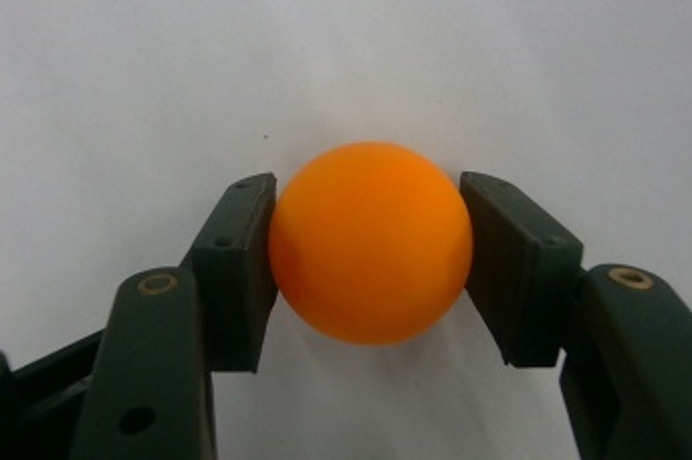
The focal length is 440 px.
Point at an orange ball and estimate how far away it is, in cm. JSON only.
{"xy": [370, 243], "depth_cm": 7.8}
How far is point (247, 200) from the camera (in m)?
0.09
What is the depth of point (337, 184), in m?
0.08
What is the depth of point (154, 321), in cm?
6.2
